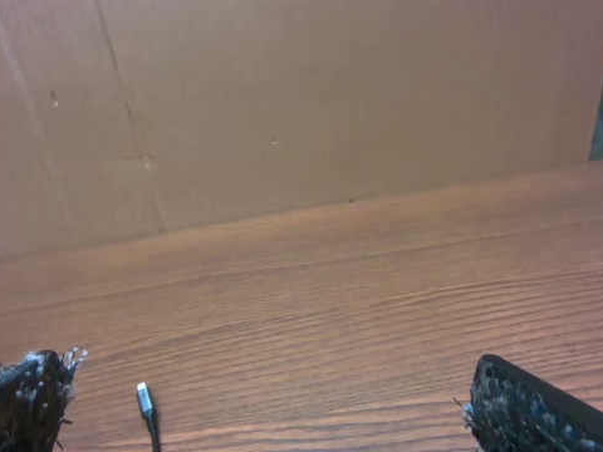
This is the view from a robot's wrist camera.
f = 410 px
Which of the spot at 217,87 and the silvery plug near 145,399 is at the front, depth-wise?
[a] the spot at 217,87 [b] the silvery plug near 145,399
[b] the silvery plug near 145,399
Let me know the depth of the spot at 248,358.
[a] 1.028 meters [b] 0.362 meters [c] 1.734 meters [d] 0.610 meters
[b] 0.362 meters
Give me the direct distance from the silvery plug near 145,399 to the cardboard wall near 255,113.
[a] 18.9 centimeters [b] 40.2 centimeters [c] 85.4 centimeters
[b] 40.2 centimeters
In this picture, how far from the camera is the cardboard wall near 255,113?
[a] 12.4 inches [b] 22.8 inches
[b] 22.8 inches
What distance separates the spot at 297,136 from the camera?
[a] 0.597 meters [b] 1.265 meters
[a] 0.597 meters
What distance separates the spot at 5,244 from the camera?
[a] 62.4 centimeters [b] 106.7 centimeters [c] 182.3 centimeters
[a] 62.4 centimeters
